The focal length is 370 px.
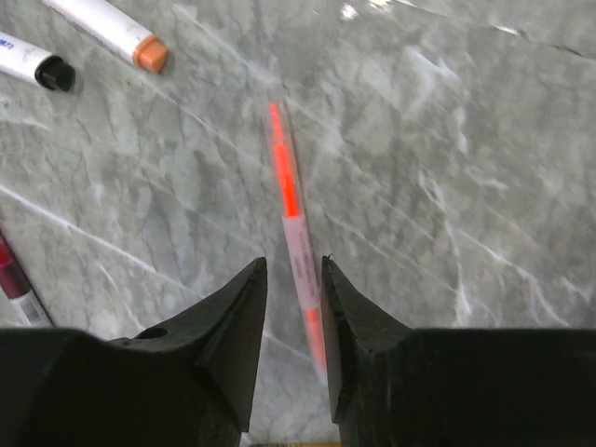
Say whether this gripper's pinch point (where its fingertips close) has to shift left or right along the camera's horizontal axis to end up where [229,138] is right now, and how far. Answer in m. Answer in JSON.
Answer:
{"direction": "left", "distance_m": 0.025}

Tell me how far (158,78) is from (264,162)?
0.166 ft

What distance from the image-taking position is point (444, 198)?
155mm

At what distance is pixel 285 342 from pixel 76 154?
0.434ft

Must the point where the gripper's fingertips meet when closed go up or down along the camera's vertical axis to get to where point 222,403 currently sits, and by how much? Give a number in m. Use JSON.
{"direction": "down", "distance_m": 0.019}

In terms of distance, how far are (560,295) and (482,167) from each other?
82 millimetres

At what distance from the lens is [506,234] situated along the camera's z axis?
6.36 inches

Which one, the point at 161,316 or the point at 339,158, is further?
the point at 161,316

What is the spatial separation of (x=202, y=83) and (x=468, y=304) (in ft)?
0.515

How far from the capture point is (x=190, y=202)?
6.27 inches

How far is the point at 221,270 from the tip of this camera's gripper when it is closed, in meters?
0.043

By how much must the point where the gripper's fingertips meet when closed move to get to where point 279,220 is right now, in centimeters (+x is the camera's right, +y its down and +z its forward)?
(-0.6, -1.9, 1.3)

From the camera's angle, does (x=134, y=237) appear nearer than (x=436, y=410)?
No

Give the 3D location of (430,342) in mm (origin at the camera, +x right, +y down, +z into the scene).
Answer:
(11, 11, 33)

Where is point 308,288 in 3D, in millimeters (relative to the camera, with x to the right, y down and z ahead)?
(2, 31, 172)

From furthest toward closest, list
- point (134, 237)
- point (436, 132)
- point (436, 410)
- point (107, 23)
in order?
point (134, 237) → point (436, 132) → point (107, 23) → point (436, 410)

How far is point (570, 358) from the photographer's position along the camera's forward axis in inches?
1.26

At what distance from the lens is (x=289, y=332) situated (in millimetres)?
191

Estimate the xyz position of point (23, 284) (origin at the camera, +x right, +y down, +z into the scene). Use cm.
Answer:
(-13.8, 3.1, 17.7)

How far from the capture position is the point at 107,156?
15.1 cm

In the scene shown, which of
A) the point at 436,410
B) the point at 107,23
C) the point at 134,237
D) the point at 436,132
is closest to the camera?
the point at 436,410

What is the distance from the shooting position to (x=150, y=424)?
0.163 feet

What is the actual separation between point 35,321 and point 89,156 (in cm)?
9.9

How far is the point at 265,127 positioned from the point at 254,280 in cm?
6.2

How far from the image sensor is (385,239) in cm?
16.5

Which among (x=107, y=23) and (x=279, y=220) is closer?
(x=107, y=23)

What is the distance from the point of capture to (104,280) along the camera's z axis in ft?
0.590
